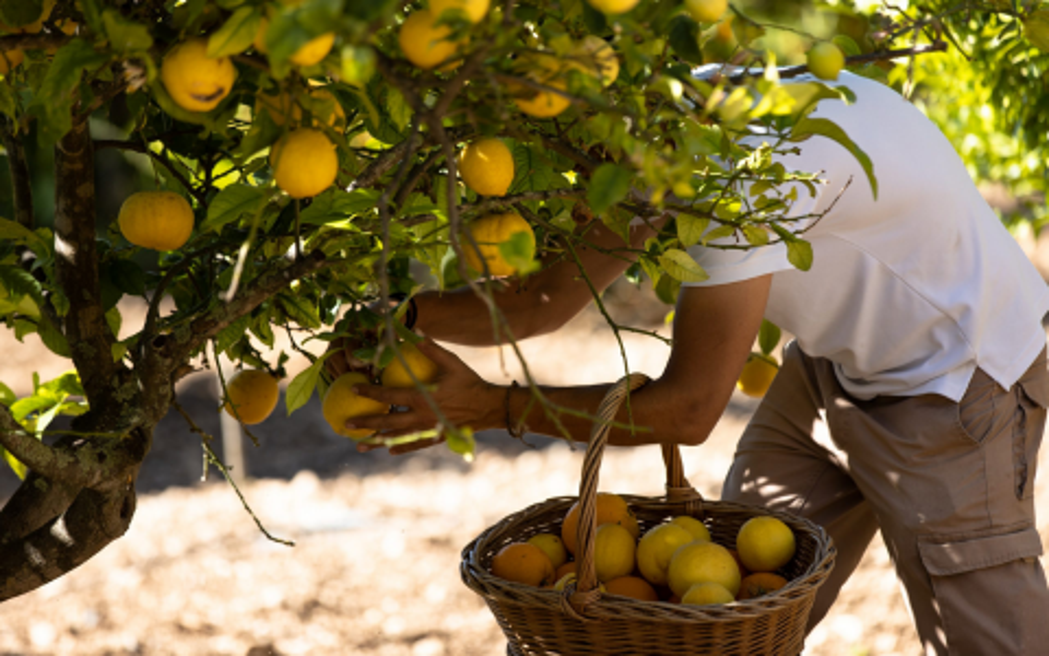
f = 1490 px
Q1. How broad is the lemon on tree seen at 197,75?
A1. 0.2 ft.

Q2. Please, the length of the lemon in basket seen at 702,567?
A2. 0.3 ft.

Q3. Which is closer to where the photo was taken from, the lemon on tree seen at 197,75 or the lemon in basket seen at 702,567?
A3. The lemon on tree.

